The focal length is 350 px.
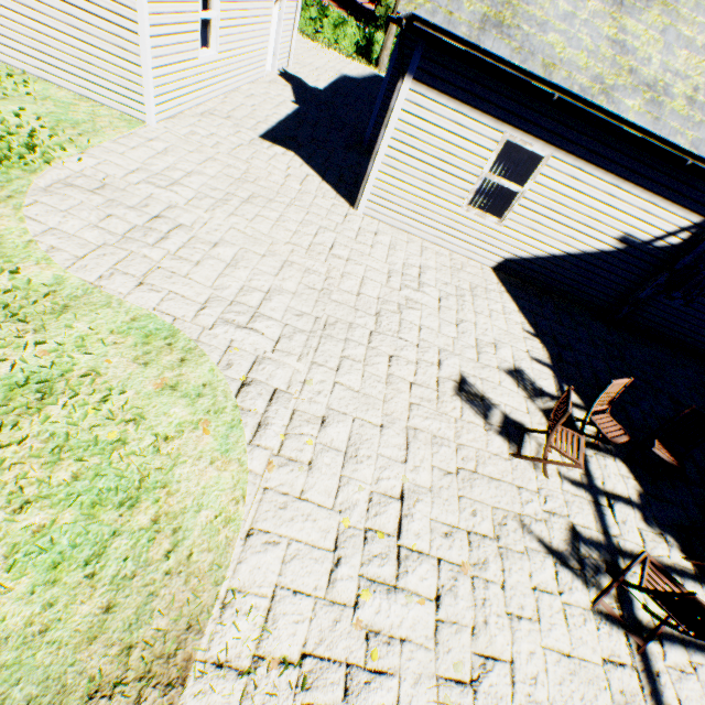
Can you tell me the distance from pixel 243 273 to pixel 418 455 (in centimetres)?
379

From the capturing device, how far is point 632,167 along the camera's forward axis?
263 inches

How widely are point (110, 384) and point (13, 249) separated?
257 cm

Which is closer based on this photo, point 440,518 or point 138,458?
point 138,458

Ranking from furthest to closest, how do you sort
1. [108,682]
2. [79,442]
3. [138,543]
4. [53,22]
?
1. [53,22]
2. [79,442]
3. [138,543]
4. [108,682]

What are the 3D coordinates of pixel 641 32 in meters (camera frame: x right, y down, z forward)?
(5.04, -5.57, 6.14)

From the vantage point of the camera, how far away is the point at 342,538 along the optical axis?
3557mm

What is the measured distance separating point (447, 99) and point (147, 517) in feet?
25.6

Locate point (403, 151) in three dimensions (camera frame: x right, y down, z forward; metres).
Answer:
(1.04, -4.09, 7.18)

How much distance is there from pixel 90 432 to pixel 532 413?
5918 millimetres

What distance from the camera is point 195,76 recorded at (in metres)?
8.55

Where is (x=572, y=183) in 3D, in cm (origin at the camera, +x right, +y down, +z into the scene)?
(439, -338, 705)

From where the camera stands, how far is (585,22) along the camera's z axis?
19.7 ft

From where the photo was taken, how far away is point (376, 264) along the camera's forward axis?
7.04 m

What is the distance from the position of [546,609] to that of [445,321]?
4369 millimetres

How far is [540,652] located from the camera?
3.47 metres

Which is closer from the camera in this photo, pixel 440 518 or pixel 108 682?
pixel 108 682

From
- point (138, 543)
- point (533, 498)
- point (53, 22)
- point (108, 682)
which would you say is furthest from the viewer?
point (53, 22)

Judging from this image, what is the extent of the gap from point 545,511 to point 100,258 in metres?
6.85

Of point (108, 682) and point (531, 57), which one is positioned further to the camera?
point (531, 57)

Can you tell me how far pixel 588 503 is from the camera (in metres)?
4.88

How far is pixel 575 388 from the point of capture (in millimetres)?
6543

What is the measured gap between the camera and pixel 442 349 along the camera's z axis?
6.00 metres
